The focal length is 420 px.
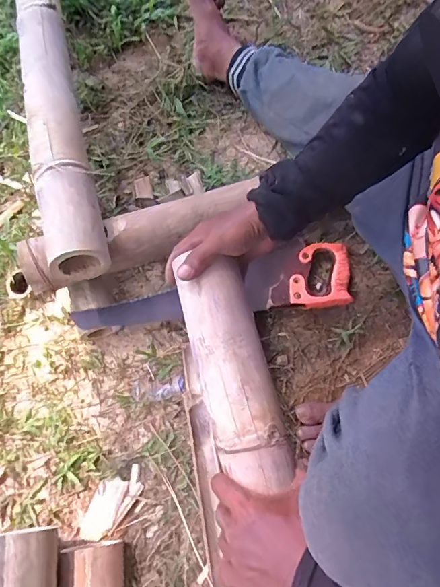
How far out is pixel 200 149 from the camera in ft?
2.82

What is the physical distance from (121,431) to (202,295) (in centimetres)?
31.5

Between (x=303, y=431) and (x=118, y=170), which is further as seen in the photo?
(x=118, y=170)

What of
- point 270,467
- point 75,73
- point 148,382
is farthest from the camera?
point 75,73

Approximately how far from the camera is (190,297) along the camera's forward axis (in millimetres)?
489

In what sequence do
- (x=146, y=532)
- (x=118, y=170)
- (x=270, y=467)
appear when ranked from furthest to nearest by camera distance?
(x=118, y=170) > (x=146, y=532) > (x=270, y=467)

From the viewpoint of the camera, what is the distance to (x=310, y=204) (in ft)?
1.52

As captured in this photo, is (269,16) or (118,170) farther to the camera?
(269,16)

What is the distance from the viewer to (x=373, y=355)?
2.217 feet

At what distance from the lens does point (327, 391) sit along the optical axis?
0.66m

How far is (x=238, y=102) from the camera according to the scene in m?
0.91

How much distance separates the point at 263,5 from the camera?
1.03 m

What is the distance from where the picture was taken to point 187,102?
35.09 inches

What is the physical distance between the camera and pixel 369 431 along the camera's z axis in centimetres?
28.0

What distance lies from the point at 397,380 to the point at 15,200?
0.79m

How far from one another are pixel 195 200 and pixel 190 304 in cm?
22.6

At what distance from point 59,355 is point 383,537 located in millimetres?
594

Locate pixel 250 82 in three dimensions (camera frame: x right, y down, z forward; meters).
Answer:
(0.058, -0.398, 0.792)

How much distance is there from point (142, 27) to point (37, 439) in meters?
0.92

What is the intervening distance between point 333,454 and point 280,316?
1.433 feet

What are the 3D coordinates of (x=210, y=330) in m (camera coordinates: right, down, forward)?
(-0.010, 0.042, 0.476)

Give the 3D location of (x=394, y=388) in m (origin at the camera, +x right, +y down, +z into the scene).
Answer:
(0.138, 0.075, 0.333)
